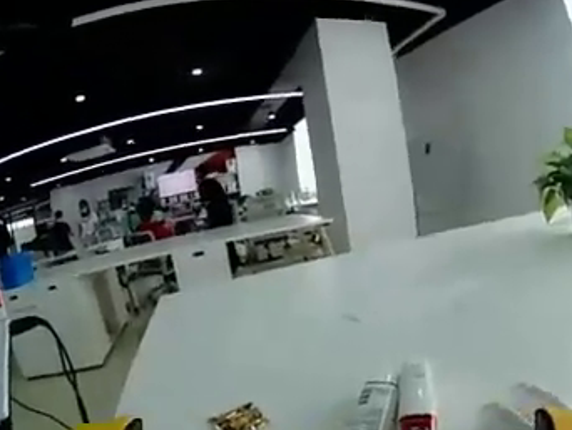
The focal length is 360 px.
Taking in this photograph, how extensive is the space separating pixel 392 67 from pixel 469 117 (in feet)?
2.817

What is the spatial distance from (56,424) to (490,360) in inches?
89.04

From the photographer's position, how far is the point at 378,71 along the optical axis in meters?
2.903

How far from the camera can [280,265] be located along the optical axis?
159.23 inches

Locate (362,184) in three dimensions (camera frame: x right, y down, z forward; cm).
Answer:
(62.9, -25.6, 290.1)

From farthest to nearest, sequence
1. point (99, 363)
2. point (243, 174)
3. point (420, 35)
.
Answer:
point (243, 174) > point (420, 35) > point (99, 363)

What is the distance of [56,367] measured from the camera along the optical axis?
2.161 m

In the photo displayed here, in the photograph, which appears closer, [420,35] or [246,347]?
[246,347]

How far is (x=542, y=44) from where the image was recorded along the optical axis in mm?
2014

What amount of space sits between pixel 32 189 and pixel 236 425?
6707mm

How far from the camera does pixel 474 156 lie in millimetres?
2930

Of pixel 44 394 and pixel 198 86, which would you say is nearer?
pixel 44 394

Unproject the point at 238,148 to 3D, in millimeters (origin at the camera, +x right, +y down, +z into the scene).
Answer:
(-827, -1147, 5960)

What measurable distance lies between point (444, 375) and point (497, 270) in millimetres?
487

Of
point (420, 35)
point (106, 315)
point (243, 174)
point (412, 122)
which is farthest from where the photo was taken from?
point (243, 174)

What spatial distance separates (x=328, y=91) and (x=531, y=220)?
197.3 cm

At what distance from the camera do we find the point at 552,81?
2.011 metres

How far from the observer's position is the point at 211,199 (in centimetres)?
439.1

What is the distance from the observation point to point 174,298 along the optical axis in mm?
1048

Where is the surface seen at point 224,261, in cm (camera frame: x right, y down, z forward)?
(-43.7, 32.5, 247.6)

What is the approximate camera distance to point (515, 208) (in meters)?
2.539

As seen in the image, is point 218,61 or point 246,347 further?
point 218,61

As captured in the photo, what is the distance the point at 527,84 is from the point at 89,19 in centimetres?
351.3
